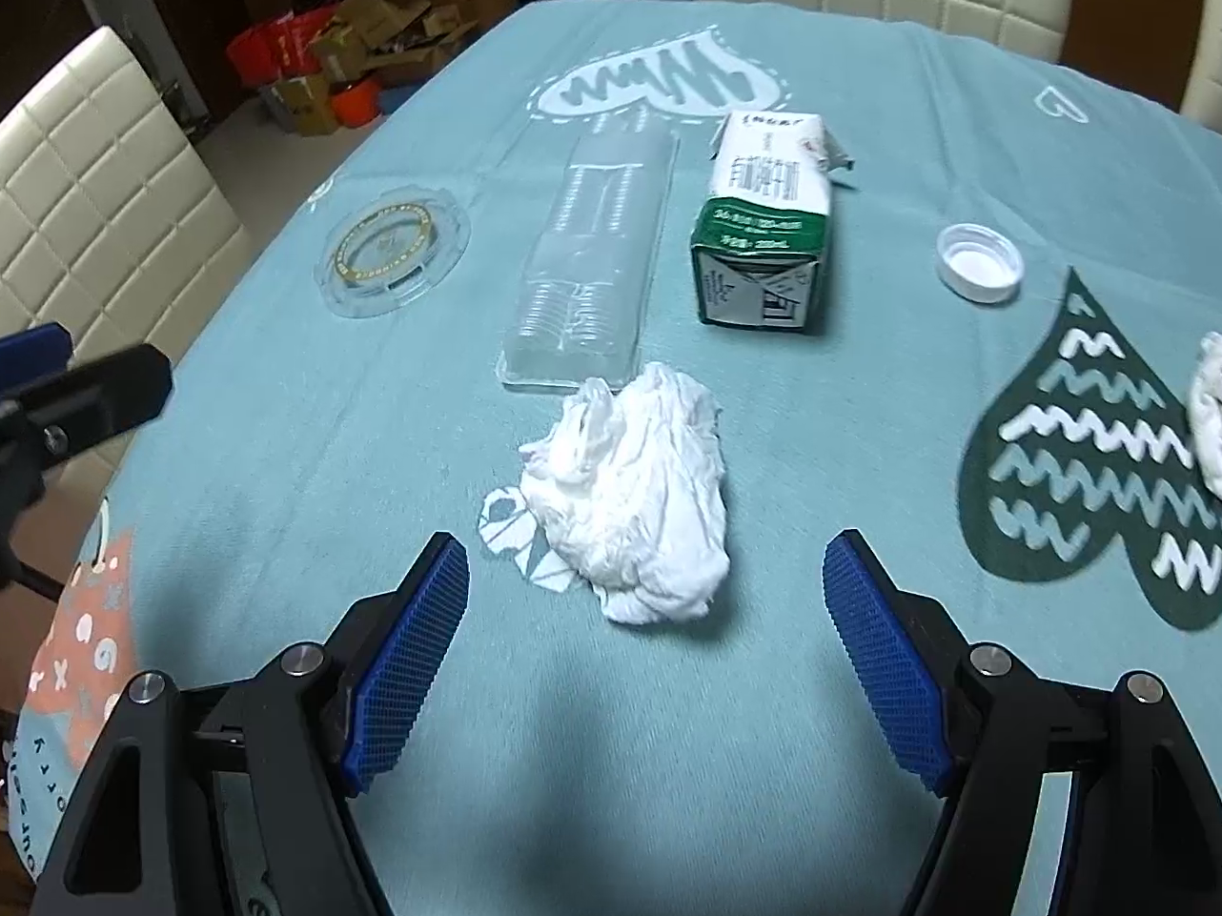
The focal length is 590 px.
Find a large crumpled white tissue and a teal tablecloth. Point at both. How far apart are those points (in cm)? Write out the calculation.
Large crumpled white tissue: pixel (636, 492), depth ≈ 16.2 cm
Teal tablecloth: pixel (836, 406), depth ≈ 20.0 cm
Gap across the image ≈ 7.4 cm
Depth gap = 20.0 − 16.2 = 3.8 cm
Distance = √(gap across the image² + depth gap²) = √(7.4² + 3.8²) = 8.3 cm
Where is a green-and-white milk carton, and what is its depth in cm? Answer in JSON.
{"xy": [764, 225], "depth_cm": 20.0}
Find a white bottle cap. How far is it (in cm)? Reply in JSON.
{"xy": [979, 261], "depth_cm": 22.0}
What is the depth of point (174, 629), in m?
0.175
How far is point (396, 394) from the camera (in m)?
0.227
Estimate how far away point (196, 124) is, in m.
2.496
